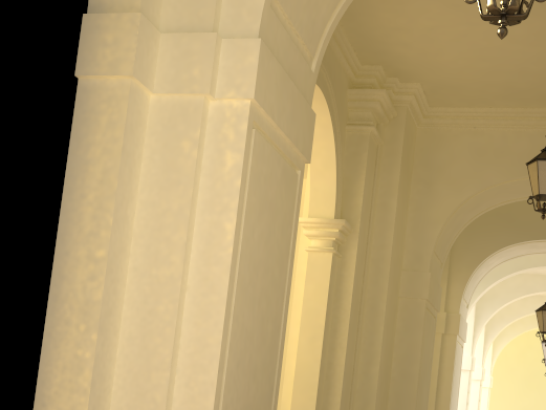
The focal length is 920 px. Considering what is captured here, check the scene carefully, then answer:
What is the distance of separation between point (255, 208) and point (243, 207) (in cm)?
19

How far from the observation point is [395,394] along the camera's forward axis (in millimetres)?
14006

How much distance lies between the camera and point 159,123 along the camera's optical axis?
21.3 ft

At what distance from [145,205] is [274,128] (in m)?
1.19

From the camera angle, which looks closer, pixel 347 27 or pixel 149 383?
pixel 149 383

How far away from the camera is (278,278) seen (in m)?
7.16

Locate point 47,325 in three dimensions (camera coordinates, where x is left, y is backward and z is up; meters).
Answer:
(1.48, -6.03, -0.79)

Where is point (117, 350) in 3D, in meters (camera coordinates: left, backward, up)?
(1.05, -6.16, -0.98)

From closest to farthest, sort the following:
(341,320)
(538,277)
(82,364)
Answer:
(82,364) → (341,320) → (538,277)

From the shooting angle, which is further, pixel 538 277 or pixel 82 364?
pixel 538 277

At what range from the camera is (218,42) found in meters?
6.52

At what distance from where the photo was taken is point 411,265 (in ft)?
47.5

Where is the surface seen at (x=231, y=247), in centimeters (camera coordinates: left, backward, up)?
(28, -621, -29)

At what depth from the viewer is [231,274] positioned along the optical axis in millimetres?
6187

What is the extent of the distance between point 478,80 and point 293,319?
4.34 meters

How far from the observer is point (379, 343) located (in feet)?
43.6

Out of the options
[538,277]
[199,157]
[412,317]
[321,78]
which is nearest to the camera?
[199,157]

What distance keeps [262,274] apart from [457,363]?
12895 mm

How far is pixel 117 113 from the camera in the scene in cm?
626

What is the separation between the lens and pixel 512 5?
4309mm

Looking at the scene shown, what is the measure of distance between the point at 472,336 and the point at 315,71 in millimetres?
20654

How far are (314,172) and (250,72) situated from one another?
641 cm
